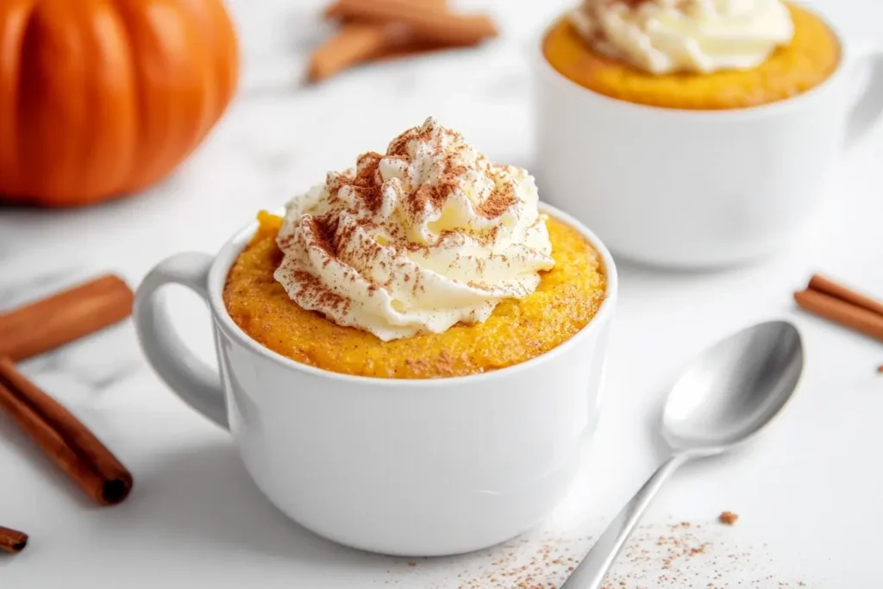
The camera is separated from the pumpkin cake in mug near (416, 266) by 36.2 cm.
The camera is separated from the spoon bowl near (733, 389) by 42.4 cm.
The camera is separated from the mug rim near (443, 381) by 34.6 cm.
The camera is separated from the white ceramic mug near (389, 426) by 35.0 cm.
The camera is separated from the spot at (790, 421) by 42.7 cm.
